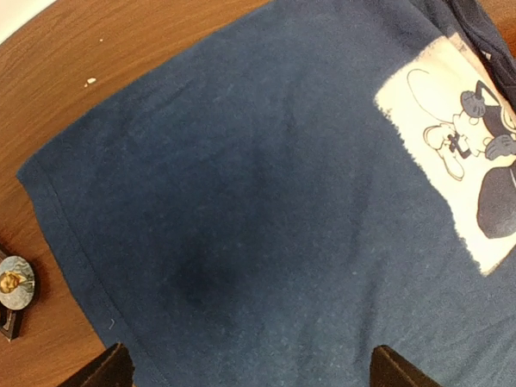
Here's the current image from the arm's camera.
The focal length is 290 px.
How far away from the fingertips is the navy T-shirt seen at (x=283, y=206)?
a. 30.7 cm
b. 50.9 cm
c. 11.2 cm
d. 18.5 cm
c. 11.2 cm
